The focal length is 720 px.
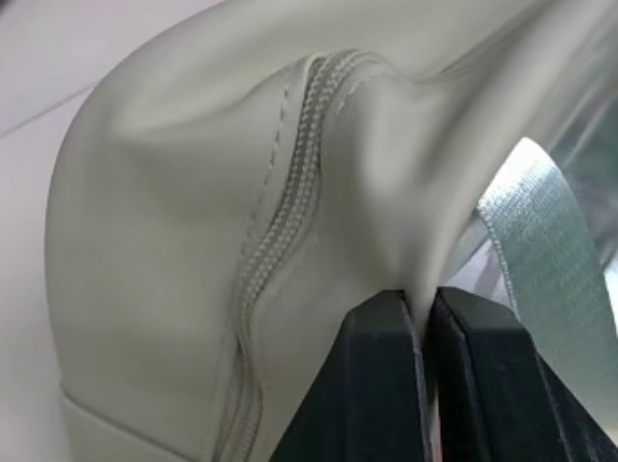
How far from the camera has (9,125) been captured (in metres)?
0.38

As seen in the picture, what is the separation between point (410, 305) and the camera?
0.10 m

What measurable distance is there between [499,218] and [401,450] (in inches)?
2.44

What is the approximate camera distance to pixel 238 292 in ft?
0.41

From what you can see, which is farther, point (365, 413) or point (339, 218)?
point (339, 218)

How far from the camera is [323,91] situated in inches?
4.65

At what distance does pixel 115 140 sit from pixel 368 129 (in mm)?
50

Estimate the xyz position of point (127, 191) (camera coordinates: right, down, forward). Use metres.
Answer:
(-0.033, -0.007, 0.133)

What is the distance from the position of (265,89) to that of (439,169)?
0.04 metres

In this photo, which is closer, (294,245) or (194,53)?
(294,245)

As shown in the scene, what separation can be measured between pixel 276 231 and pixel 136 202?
1.16 inches

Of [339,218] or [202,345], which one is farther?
[202,345]

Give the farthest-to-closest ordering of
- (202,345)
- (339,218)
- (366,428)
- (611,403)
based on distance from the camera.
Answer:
1. (611,403)
2. (202,345)
3. (339,218)
4. (366,428)

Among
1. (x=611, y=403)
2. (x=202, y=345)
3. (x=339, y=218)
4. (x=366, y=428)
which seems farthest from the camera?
(x=611, y=403)

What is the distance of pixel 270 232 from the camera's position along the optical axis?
0.12 meters

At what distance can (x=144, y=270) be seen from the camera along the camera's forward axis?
0.442 feet

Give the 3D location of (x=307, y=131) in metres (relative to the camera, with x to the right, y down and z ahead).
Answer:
(0.000, -0.016, 0.118)

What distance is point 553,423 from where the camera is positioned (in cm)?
6.6

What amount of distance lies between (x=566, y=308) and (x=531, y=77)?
0.05 m

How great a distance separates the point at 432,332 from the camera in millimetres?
93

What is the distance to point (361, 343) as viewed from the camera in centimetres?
7.5

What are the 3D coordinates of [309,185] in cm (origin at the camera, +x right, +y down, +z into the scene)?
(0.0, -0.7, 11.6)

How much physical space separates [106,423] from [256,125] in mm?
76
